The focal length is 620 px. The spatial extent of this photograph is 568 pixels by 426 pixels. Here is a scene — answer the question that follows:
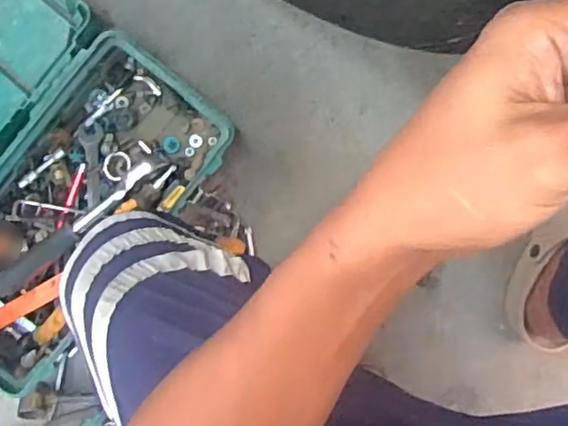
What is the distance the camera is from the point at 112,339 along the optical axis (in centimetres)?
49.8

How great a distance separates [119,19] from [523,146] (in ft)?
2.00

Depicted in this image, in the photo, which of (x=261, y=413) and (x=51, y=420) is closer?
(x=261, y=413)

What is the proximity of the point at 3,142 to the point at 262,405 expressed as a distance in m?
0.46

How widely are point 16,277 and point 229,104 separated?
1.029 feet

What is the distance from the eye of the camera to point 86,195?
69.4 centimetres

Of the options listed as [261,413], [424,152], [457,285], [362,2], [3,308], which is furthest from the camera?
[457,285]

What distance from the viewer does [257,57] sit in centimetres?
72.1

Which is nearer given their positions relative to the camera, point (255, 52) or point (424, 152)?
point (424, 152)

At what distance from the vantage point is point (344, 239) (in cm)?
24.5

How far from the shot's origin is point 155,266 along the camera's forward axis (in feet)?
1.65

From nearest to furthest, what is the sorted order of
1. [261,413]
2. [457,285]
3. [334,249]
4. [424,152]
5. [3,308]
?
[424,152], [334,249], [261,413], [3,308], [457,285]

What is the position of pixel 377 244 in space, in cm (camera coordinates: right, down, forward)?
(3.4, 1.1, 23.8)

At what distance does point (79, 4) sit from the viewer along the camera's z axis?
0.62m

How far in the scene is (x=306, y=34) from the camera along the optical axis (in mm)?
714

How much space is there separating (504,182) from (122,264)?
364 mm

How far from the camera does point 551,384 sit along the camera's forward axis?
2.592 feet

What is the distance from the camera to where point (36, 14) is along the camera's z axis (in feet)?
2.17

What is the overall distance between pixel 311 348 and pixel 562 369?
0.62 m

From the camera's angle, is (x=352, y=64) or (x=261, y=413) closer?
(x=261, y=413)

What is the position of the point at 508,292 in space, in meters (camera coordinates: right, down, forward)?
(0.269, 0.094, 0.782)

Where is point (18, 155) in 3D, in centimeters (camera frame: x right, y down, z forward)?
(-28.2, -6.1, 64.3)

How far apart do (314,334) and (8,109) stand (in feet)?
1.65
